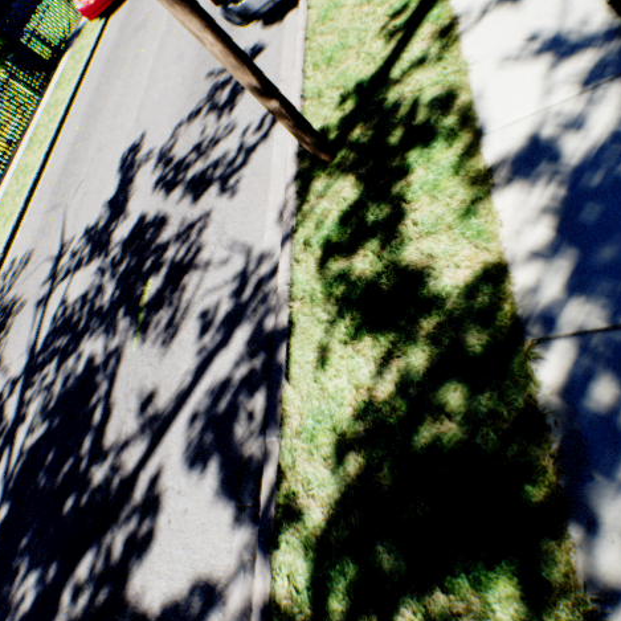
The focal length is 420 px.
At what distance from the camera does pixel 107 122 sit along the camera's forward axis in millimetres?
9749

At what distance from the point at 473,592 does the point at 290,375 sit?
75.6 inches

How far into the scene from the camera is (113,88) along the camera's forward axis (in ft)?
34.8

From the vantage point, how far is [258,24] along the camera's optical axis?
22.5ft

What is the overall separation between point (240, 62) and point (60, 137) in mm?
11057

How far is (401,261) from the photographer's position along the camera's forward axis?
10.9 ft

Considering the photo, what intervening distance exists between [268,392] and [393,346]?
1.34m

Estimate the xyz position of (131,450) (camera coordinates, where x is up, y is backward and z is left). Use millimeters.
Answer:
(-1457, -4810, 1870)

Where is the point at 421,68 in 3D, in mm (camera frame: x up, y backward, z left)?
(2404, -3920, -1103)

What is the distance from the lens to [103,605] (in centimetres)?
425

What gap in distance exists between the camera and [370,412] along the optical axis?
306 centimetres

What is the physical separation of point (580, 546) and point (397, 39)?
4682mm

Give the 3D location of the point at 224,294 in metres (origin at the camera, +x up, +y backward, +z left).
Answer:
(0.20, -4.79, 0.94)

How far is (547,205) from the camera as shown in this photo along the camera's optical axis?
273 cm

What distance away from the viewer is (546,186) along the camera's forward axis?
2.78 meters

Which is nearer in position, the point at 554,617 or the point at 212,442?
the point at 554,617

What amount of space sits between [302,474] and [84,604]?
2.81 m

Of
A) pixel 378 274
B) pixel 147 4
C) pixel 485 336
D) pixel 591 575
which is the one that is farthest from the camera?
pixel 147 4

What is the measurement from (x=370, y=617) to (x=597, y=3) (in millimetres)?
4625

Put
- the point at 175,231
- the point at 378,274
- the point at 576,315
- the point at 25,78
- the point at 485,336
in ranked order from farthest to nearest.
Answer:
the point at 25,78, the point at 175,231, the point at 378,274, the point at 485,336, the point at 576,315

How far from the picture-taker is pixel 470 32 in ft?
12.1

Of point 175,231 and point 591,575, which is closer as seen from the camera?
point 591,575

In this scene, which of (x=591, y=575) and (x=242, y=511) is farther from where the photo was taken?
(x=242, y=511)
